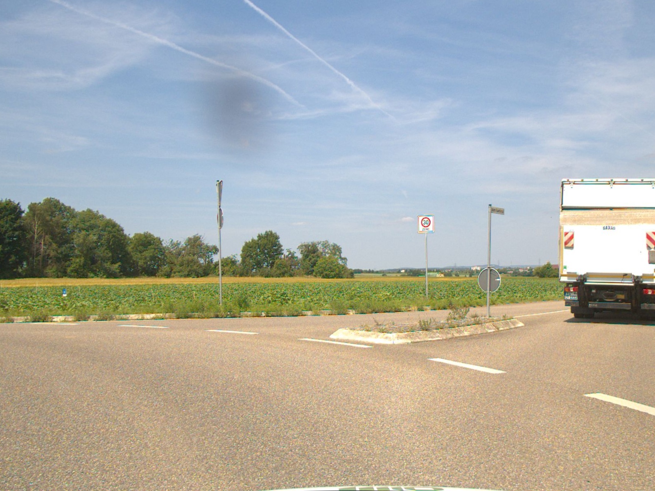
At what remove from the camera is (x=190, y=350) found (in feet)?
36.2

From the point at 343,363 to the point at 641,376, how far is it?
3.99 meters

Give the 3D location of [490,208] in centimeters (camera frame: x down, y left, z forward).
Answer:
(-89, -409, 1643)

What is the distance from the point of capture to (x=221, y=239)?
20066mm

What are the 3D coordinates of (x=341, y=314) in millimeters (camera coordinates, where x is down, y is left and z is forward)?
(2043, -425, 20467)

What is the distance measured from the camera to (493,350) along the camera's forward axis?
1123cm

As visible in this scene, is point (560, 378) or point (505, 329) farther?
point (505, 329)

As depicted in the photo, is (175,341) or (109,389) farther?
(175,341)

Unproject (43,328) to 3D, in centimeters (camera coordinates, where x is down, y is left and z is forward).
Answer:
(188, 674, 1601)

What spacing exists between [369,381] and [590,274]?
35.5ft

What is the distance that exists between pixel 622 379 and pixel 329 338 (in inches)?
250

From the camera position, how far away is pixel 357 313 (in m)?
21.0

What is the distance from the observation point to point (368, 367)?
9.16 meters

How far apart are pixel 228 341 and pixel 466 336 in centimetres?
486

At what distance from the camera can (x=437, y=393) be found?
7392mm

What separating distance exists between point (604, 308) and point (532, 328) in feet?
17.1

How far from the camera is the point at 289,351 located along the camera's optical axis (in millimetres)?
10836

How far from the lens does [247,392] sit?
7378mm

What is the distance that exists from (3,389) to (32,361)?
7.52ft

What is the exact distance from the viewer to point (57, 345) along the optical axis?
11.8 m

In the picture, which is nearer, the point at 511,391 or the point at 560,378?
the point at 511,391

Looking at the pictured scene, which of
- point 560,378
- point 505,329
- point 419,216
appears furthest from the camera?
point 419,216

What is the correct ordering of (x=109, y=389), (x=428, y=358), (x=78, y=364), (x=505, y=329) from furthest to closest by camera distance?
(x=505, y=329)
(x=428, y=358)
(x=78, y=364)
(x=109, y=389)
